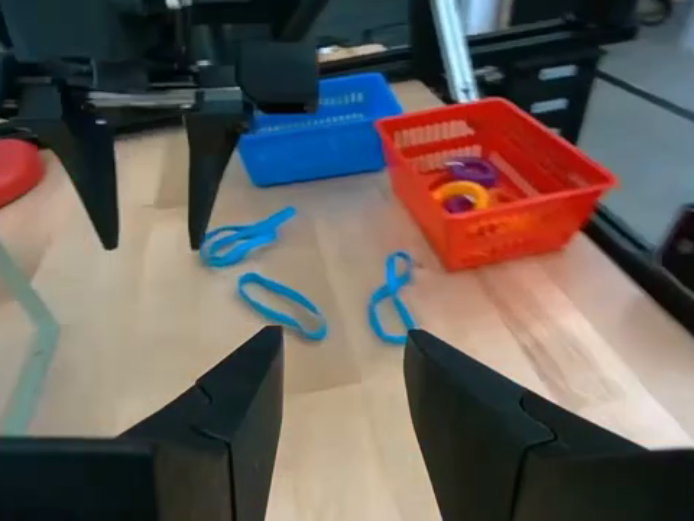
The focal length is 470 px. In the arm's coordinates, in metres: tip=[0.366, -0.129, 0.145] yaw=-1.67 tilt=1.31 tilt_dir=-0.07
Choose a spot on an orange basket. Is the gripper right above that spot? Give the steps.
Orange basket: at (512, 136)
Spot straight below the gripper: below the image
Offset right in the image: about 0.156 m
Offset up in the image: about 0.287 m
Image right, in the arm's axes = (cos(yaw), sin(yaw)) = (cos(-1.67), sin(-1.67)) = (-0.099, -0.995)
Image up, in the arm's axes = (-sin(yaw), cos(yaw)) = (0.995, -0.099)
Move = offset right * image right + offset up * image up = 0.156 * (-0.099, -0.995) + 0.287 * (0.995, -0.099) = (0.270, -0.184) m
Goal = tip + move = (0.366, -0.129) + (0.270, -0.184) = (0.636, -0.313) m
Length of the move = sqrt(0.270^2 + (-0.184)^2) = 0.327 m
Lined up (within 0.02 m)? 0.327 >= 0.02, so no
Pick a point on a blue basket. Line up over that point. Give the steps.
Blue basket: at (302, 146)
Spot straight below the gripper: below the image
Offset right in the image: about -0.013 m
Offset up in the image: about 0.315 m
Image right, in the arm's axes = (cos(yaw), sin(yaw)) = (cos(-1.67), sin(-1.67)) = (-0.099, -0.995)
Image up, in the arm's axes = (-sin(yaw), cos(yaw)) = (0.995, -0.099)
Move = offset right * image right + offset up * image up = -0.013 * (-0.099, -0.995) + 0.315 * (0.995, -0.099) = (0.315, -0.018) m
Goal = tip + move = (0.366, -0.129) + (0.315, -0.018) = (0.681, -0.147) m
Length of the move = sqrt(0.315^2 + (-0.018)^2) = 0.316 m
Already lined up (within 0.02 m)? 0.316 >= 0.02, so no
